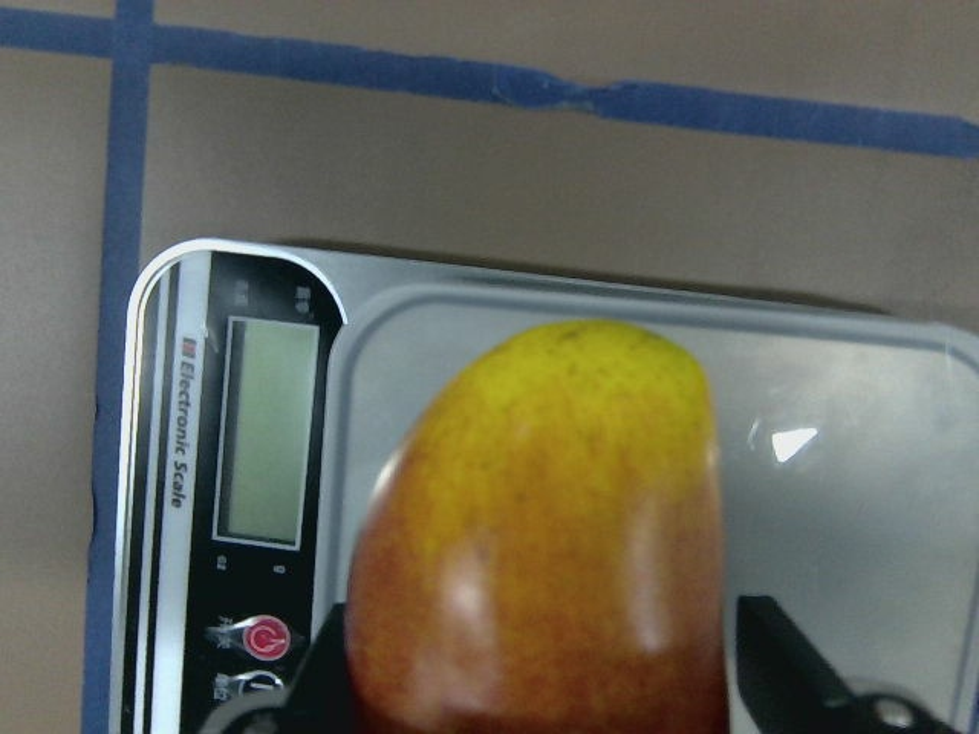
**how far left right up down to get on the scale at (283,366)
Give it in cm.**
6.1 centimeters left, 5.7 centimeters up

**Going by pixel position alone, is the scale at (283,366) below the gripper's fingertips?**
no

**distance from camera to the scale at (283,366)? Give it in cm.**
16.4 centimeters

